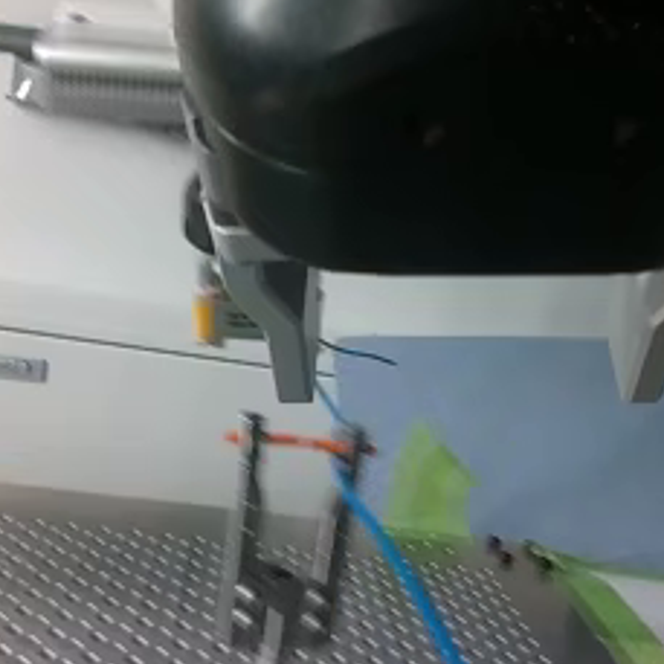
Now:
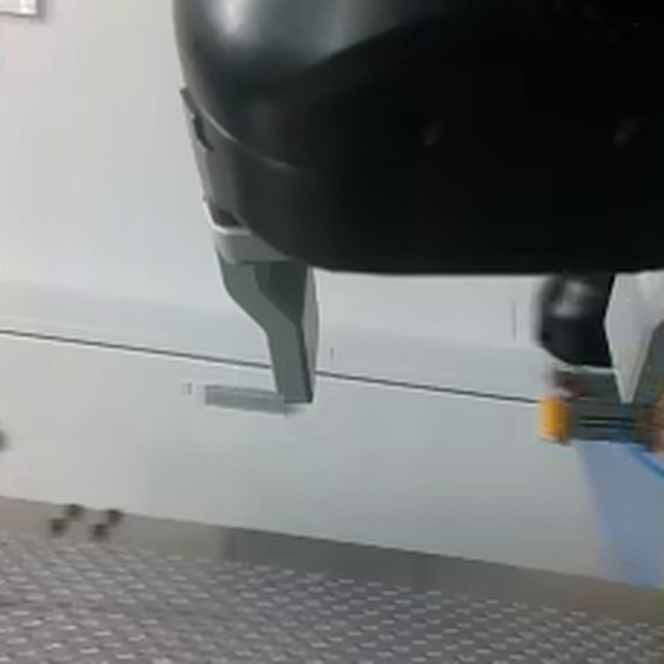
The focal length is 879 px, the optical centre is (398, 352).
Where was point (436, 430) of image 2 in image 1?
[196, 398]
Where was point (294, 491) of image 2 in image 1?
[40, 463]
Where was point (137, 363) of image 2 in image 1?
out of view
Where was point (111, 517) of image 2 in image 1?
out of view
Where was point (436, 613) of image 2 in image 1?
[132, 546]
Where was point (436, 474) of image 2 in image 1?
[196, 443]
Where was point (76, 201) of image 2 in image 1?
out of view
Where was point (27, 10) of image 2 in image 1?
out of view
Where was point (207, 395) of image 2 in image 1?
out of view
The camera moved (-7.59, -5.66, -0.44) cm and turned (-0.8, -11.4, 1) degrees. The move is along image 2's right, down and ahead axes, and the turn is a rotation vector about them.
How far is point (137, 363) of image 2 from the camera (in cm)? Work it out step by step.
Same point in image 1: out of view, so can't triangulate
Estimated depth ≈ 112.3 cm
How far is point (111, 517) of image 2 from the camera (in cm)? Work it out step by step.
Same point in image 1: out of view, so can't triangulate
Estimated depth ≈ 65.9 cm
